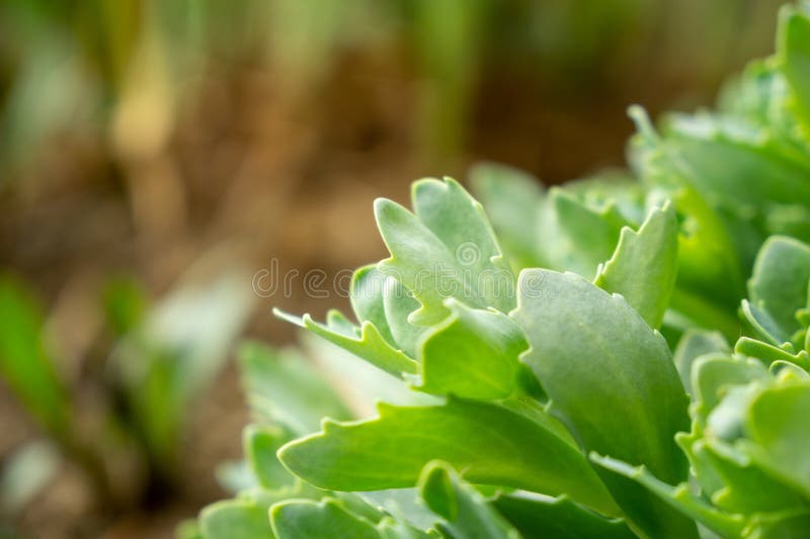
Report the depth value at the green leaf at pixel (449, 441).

Approximately 225 millimetres.

